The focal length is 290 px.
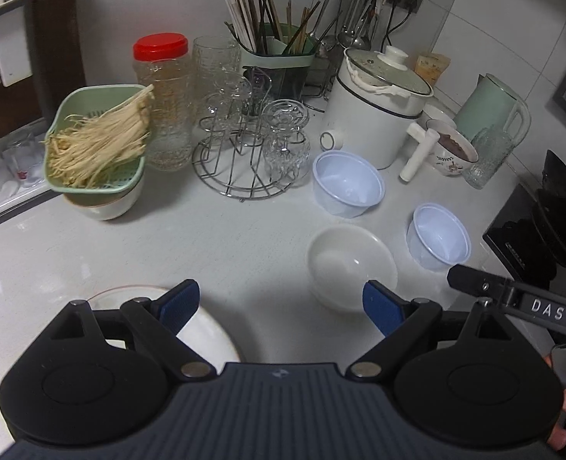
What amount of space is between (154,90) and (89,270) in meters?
0.230

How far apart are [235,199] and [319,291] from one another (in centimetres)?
17.3

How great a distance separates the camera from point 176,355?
0.065m

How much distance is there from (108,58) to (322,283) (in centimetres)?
48.7

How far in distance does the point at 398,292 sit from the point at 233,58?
0.437 m

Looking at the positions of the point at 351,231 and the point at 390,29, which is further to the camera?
the point at 390,29

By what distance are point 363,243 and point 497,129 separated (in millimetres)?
475

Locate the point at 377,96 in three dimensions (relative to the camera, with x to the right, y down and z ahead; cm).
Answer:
(14.6, -20.4, 39.3)

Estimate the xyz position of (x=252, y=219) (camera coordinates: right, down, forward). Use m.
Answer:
(-0.041, -0.014, 0.389)

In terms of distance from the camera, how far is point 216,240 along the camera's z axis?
0.357 meters

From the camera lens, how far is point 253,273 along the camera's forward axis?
1.123 ft

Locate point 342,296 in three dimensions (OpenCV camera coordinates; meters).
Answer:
(0.073, 0.082, 0.347)

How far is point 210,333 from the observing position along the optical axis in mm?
259

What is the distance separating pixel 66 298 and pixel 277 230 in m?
0.289

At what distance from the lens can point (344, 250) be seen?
14.65 inches

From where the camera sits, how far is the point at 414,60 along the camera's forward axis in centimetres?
81.5

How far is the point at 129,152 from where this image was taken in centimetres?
26.1

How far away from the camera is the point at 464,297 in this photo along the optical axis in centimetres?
38.8

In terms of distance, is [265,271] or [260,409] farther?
[265,271]

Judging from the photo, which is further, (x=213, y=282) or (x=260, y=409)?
(x=213, y=282)

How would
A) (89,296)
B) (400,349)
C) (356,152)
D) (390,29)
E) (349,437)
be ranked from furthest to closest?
(390,29)
(356,152)
(89,296)
(400,349)
(349,437)

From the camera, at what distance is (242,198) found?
1.326 feet

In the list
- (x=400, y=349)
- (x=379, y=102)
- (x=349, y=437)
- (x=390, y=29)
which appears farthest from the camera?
(x=390, y=29)
